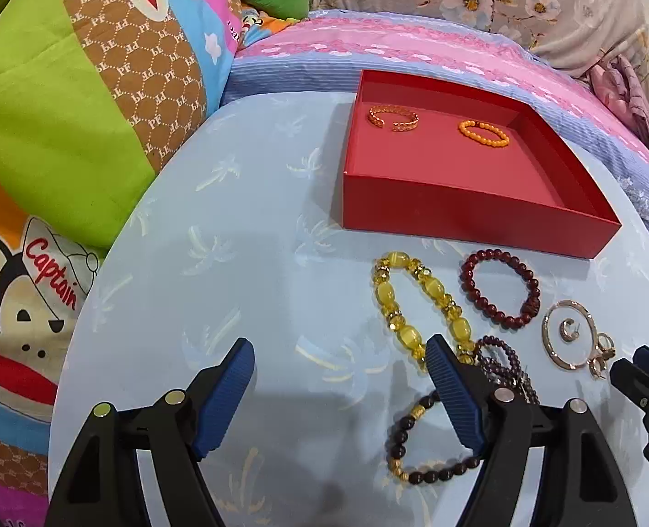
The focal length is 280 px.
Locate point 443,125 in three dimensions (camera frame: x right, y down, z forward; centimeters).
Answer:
(14.6, -17.3, 29.7)

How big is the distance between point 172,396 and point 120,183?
250 millimetres

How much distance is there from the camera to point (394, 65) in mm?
358

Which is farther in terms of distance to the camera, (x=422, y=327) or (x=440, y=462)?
(x=422, y=327)

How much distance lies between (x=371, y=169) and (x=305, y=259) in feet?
0.365

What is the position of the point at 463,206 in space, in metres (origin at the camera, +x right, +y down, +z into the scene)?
(0.088, -0.037, 0.162)

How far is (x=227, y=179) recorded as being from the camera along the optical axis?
24.3 cm

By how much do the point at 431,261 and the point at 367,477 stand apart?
142 millimetres

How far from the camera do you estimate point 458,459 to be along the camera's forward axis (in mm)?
111

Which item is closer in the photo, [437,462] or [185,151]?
[437,462]

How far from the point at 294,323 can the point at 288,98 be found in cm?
33.1

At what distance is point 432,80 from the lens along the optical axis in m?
0.287

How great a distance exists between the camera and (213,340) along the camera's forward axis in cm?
15.7

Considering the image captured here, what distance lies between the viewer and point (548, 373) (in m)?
0.130

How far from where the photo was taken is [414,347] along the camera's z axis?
0.490ft

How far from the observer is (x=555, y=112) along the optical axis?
0.325 m

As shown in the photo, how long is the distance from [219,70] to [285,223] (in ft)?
1.117

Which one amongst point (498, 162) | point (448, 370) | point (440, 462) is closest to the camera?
point (448, 370)

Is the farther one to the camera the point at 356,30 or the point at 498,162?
the point at 356,30

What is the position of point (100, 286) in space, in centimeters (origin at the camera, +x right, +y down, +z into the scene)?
(-18.7, 1.9, 17.9)

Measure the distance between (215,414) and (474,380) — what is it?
0.274 feet

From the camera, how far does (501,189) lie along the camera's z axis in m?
0.227

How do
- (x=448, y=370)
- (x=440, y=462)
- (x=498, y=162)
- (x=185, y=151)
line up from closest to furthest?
1. (x=448, y=370)
2. (x=440, y=462)
3. (x=498, y=162)
4. (x=185, y=151)
